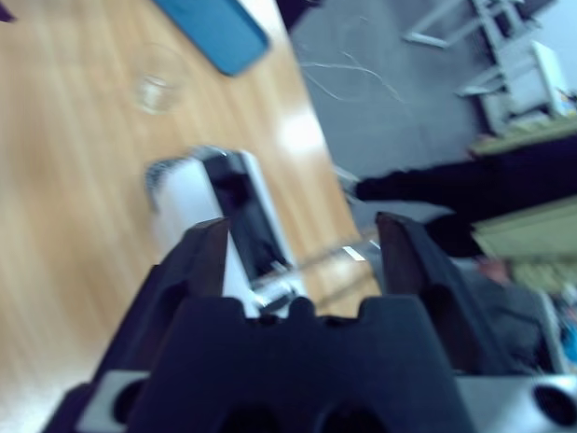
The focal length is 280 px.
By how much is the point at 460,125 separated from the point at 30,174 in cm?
312.6

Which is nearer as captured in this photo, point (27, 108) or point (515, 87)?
point (27, 108)

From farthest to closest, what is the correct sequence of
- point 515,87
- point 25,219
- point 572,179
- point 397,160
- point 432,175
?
point 515,87, point 397,160, point 432,175, point 572,179, point 25,219

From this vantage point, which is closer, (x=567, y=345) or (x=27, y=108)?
(x=27, y=108)

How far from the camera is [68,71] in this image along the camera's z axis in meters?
0.422

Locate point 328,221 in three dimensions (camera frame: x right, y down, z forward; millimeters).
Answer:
(90, 12, 618)

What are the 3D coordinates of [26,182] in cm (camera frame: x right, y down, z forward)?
(-34.1, -4.4, 37.1)

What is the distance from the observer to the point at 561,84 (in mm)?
2361

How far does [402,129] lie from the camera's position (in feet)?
6.974

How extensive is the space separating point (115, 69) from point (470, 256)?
1.122 metres

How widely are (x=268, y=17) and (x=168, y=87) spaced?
0.312 m

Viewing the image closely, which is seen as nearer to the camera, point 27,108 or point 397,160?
point 27,108

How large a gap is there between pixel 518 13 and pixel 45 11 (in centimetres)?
394.9

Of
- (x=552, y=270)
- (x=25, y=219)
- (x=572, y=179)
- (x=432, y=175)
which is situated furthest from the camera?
(x=432, y=175)

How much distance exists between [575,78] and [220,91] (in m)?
3.713

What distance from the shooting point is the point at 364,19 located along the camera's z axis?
2.140 m

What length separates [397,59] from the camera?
2267 millimetres

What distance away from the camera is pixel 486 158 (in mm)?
957

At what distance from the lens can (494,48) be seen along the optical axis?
305.8 centimetres

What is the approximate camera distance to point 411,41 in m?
2.439

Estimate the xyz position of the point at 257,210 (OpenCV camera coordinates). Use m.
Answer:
(-0.033, -0.006, 0.297)

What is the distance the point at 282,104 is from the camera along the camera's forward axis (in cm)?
61.7

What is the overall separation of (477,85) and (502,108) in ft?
1.552
